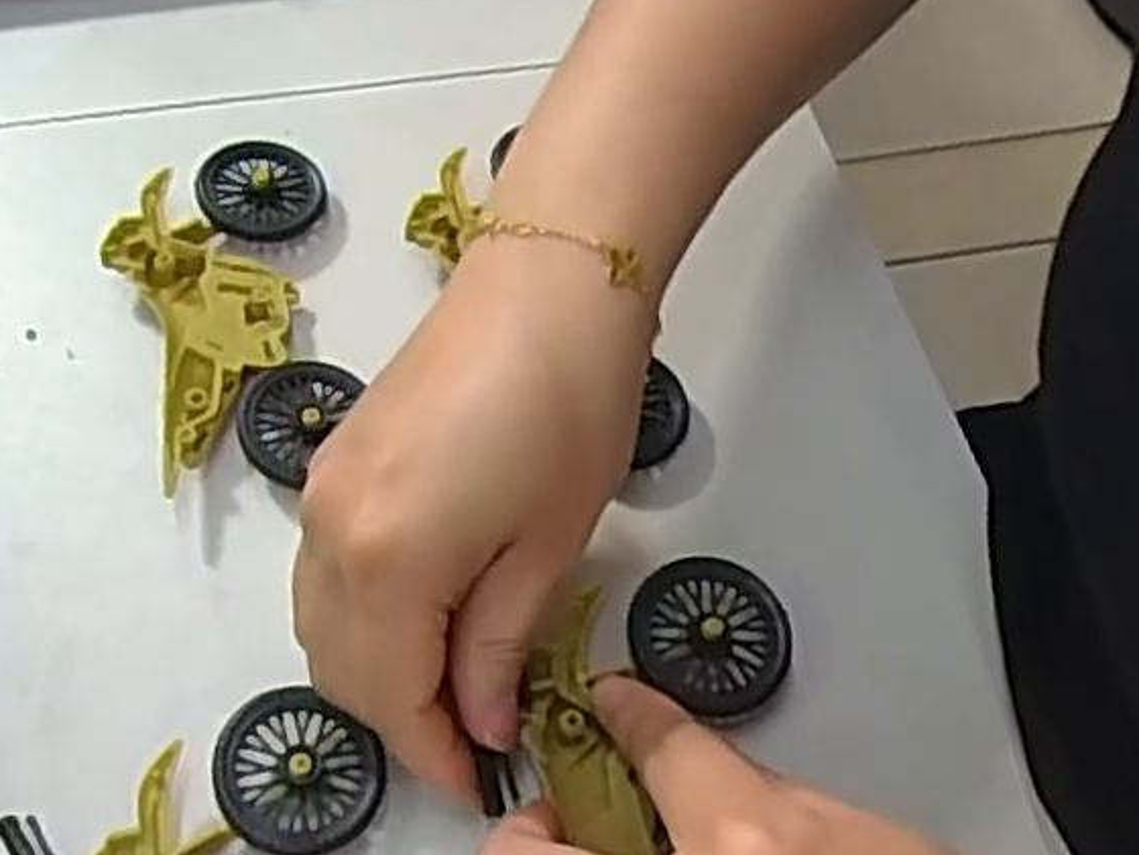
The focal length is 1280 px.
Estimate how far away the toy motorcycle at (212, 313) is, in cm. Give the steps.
Edge pixels: (302, 299), (160, 457)
Actual size ≈ 6.0 cm
Size in the image = √((302 - 160)² + (457 - 299)²) = 212 px
Depth = focal length · actual size / size in the image = 1280 · 6.0 / 212 = 36.2 cm
